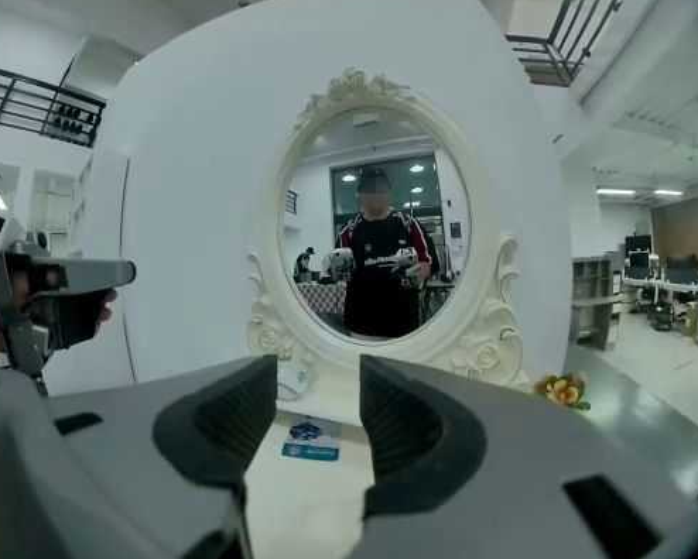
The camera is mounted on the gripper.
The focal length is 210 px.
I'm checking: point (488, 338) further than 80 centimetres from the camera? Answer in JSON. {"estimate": false}
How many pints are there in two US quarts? There are four pints in two US quarts.
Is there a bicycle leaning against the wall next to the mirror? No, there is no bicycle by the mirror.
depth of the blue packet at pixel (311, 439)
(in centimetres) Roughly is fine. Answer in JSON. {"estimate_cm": 41}
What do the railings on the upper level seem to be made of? The railings seem to be made of metal.
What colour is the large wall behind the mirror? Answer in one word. White
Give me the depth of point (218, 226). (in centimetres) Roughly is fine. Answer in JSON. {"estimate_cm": 59}
